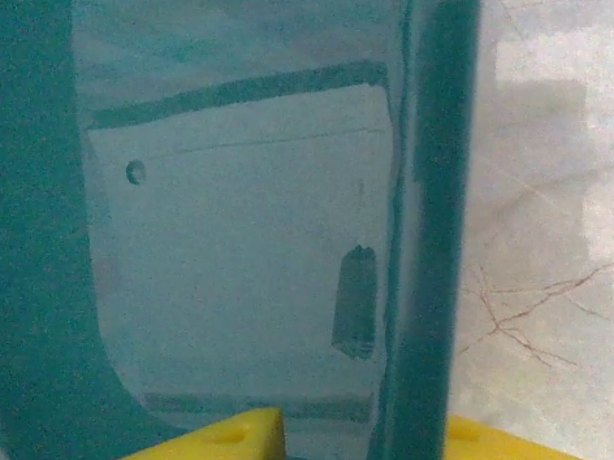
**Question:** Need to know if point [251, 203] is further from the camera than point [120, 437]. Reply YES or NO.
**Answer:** NO.

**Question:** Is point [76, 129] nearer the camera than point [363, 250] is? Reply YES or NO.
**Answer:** NO.

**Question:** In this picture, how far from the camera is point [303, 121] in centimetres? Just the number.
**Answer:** 12.2

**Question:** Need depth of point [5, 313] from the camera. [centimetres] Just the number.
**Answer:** 16.1

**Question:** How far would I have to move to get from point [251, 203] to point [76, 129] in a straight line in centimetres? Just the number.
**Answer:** 5.6

